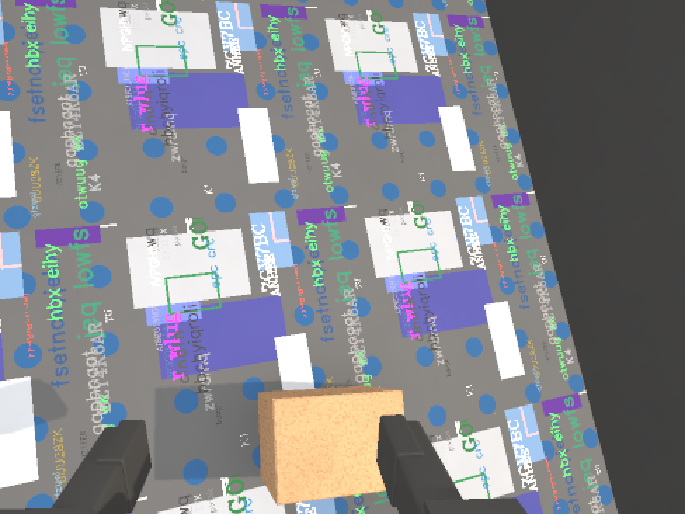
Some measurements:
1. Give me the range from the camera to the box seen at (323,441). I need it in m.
Roughly 0.182 m.
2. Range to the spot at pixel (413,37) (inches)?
Roughly 13.4 in.
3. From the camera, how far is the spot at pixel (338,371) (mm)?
Roughly 245 mm.
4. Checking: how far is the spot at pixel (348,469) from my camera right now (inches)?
Roughly 7.2 in.
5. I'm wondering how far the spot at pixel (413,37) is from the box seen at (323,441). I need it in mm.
Roughly 314 mm.
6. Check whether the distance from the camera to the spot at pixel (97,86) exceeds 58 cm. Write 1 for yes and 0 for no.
0
